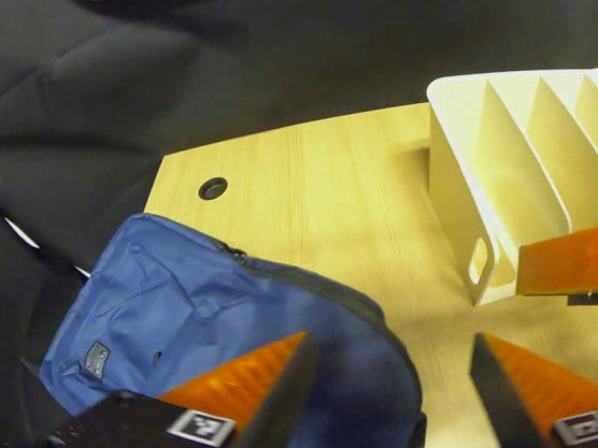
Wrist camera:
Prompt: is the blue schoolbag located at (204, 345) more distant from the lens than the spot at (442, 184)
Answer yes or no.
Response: No

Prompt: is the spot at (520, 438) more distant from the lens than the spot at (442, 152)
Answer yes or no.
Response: No

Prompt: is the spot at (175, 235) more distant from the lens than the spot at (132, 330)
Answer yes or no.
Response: Yes

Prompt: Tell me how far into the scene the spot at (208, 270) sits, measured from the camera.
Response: 388mm

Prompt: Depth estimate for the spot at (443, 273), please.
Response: 421mm

